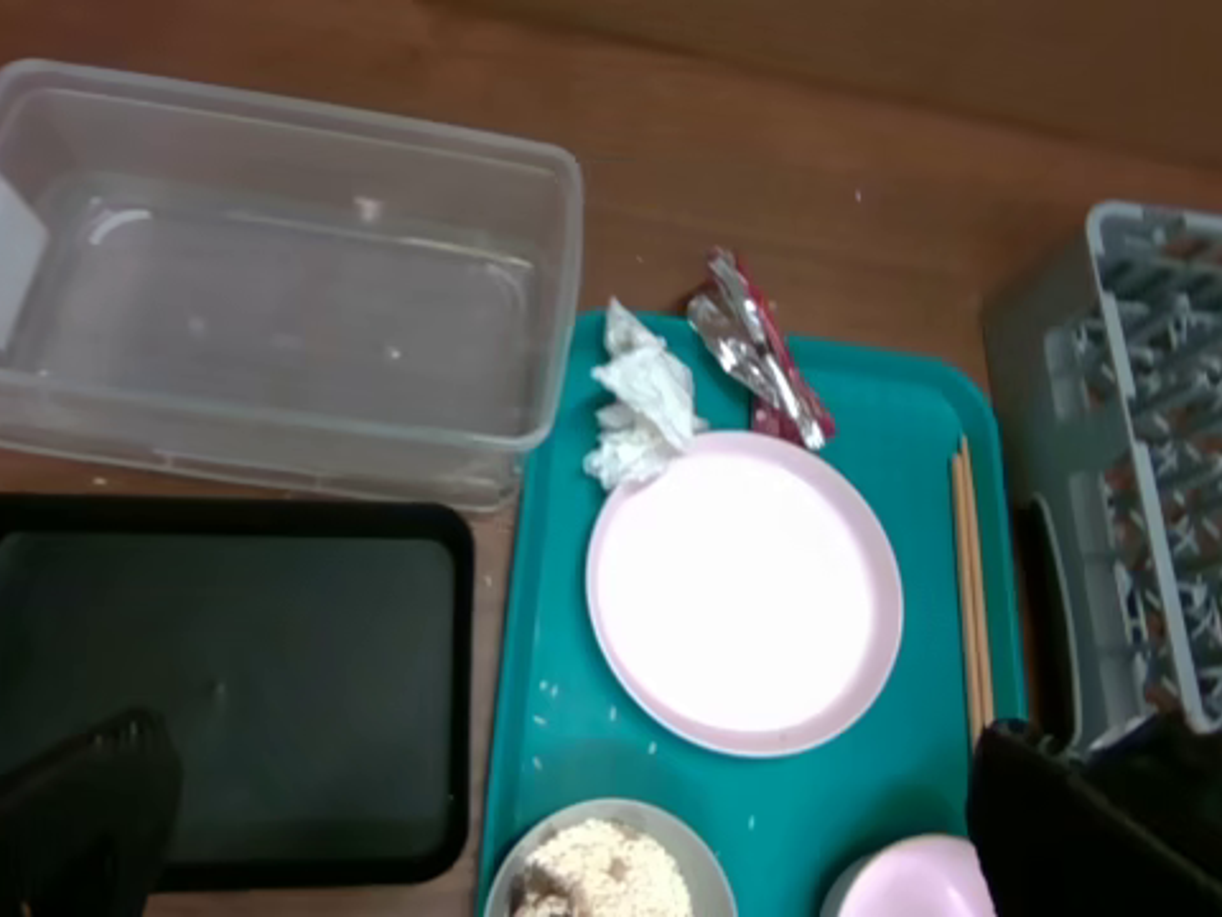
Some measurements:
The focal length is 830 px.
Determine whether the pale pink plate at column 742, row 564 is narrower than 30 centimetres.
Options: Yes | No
Yes
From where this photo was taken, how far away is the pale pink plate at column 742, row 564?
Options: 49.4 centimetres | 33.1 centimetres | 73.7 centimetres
49.4 centimetres
